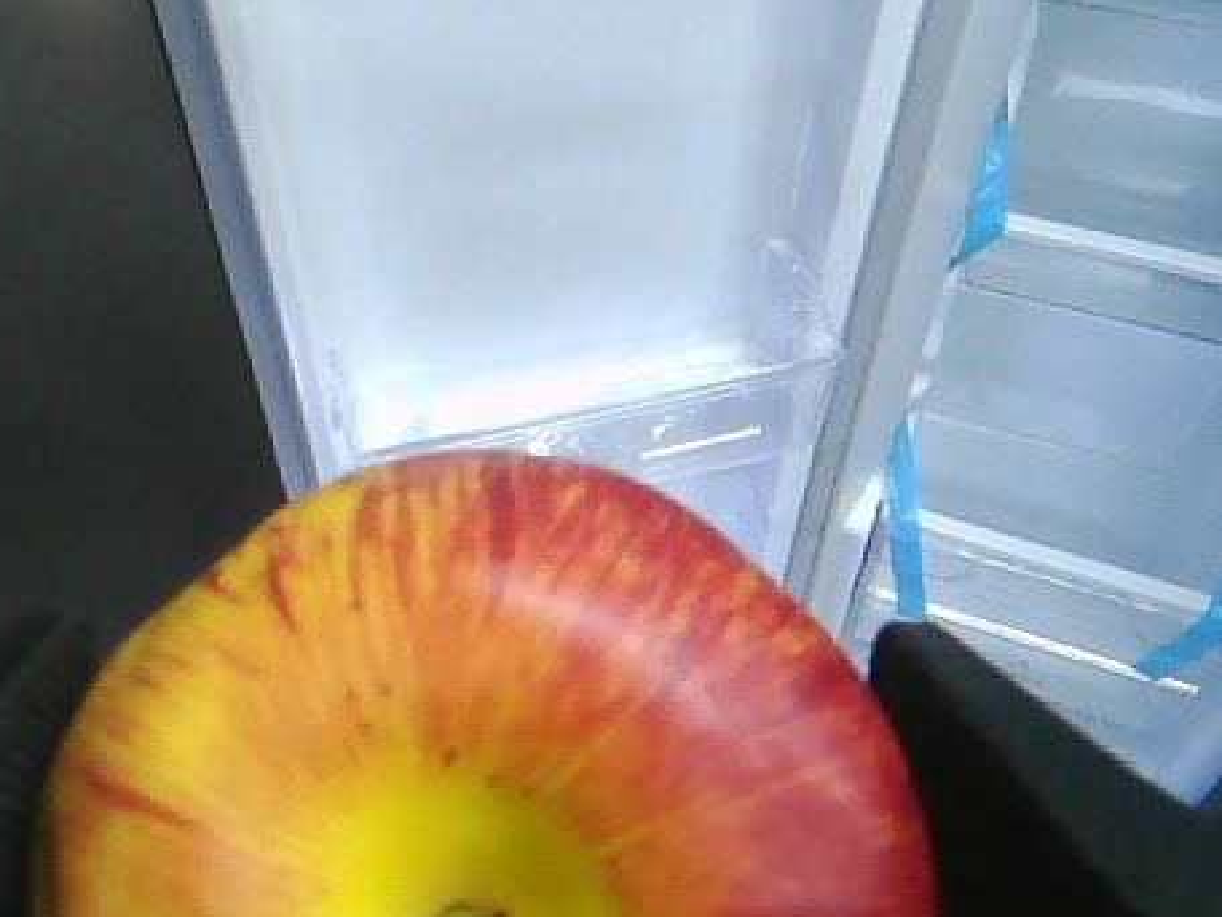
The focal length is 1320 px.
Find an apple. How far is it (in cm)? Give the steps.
Location: (497, 695)
Endpoints: (57, 760), (904, 760)
Span in the image = 904 - 57 = 847 px
True span ~ 6.2 cm
Distance from the camera = focal length * true span / span in the image = 1320 * 6.2 / 847 = 9.7 cm
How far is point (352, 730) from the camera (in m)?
0.093
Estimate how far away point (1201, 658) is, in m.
1.102
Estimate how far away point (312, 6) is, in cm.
56.3
